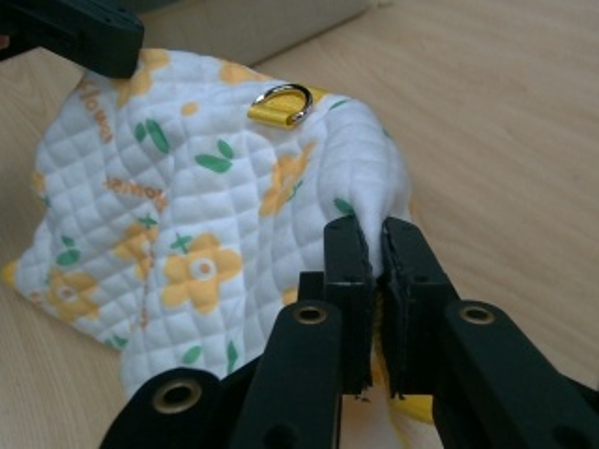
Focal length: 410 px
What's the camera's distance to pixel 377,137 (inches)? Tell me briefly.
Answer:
Depth: 4.9in.
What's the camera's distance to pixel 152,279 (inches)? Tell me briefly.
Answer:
Depth: 5.7in.
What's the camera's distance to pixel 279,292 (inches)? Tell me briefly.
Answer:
Depth: 4.3in.
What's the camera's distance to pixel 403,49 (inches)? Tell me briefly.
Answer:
Depth: 14.1in.
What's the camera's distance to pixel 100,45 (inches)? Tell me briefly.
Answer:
Depth: 6.4in.
